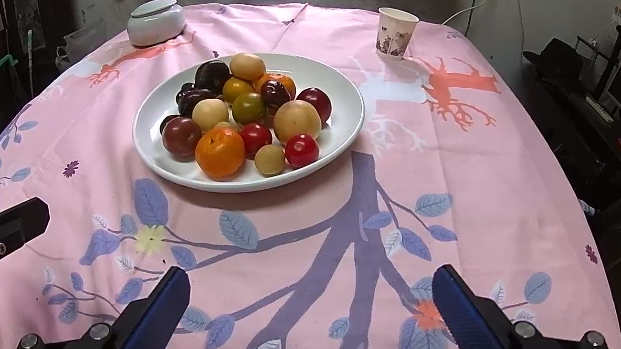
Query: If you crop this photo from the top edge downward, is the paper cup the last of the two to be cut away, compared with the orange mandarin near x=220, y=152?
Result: No.
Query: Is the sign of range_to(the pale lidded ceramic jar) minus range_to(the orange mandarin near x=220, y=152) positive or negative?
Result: Positive.
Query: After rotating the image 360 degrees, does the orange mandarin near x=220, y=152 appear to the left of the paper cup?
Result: Yes.
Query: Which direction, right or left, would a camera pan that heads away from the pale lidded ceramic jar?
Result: Right.
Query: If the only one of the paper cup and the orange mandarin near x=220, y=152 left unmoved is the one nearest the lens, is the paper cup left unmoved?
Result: No.
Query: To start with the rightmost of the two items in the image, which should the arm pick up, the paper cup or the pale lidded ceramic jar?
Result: The paper cup.
